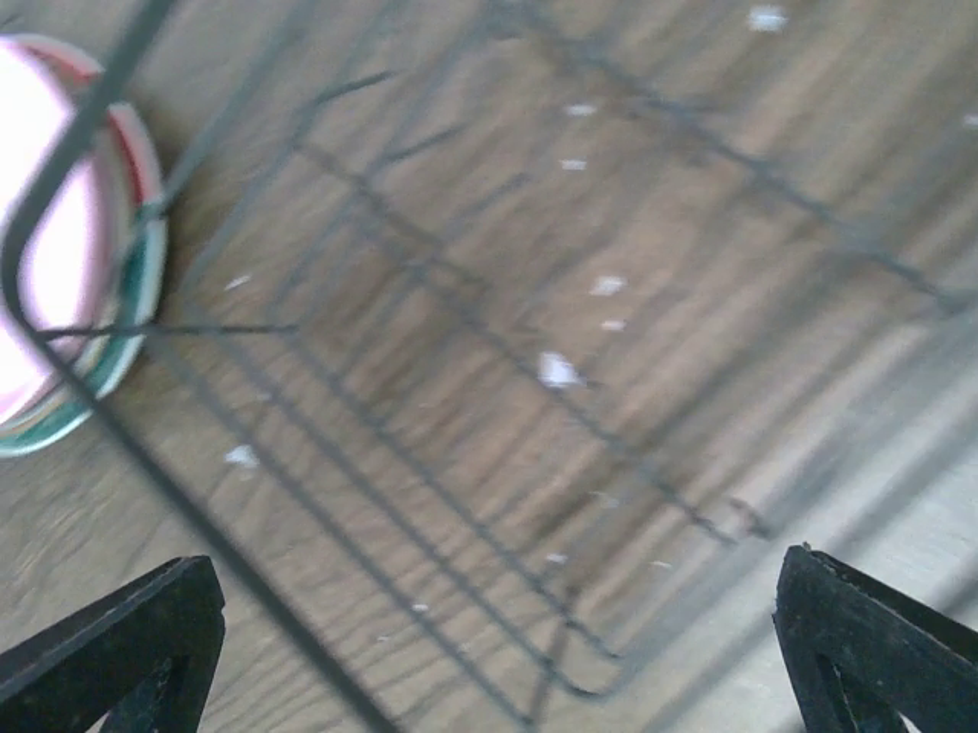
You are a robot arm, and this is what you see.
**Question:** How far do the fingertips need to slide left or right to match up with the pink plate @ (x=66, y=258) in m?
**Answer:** Should be 0.213 meters to the left.

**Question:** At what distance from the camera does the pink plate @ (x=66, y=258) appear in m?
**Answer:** Approximately 0.292 meters.

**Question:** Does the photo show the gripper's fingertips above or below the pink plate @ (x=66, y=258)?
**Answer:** In the photo, the gripper's fingertips are below the pink plate @ (x=66, y=258).

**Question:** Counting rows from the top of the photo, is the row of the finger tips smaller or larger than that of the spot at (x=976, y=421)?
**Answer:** The row number is larger for the finger tips.

